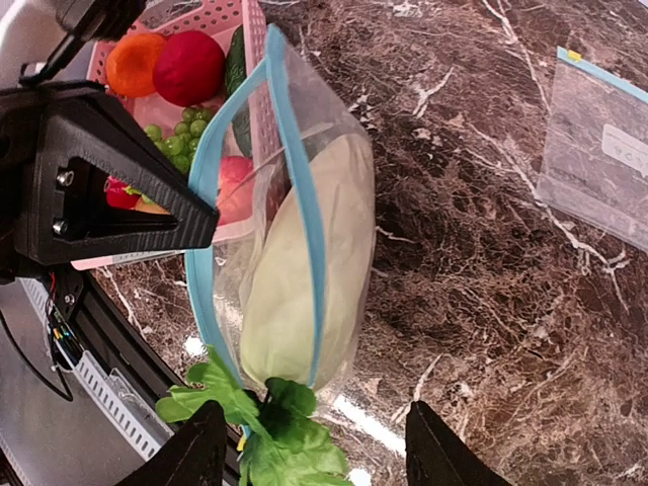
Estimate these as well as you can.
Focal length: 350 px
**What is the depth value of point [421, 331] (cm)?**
Roughly 27.0 cm

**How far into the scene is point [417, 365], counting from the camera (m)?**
Roughly 0.267 m

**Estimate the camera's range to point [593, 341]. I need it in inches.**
Roughly 9.0 in

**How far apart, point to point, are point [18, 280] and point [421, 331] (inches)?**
Roughly 22.9 in

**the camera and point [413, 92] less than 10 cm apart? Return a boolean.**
False

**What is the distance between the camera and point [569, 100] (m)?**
Roughly 0.256 m

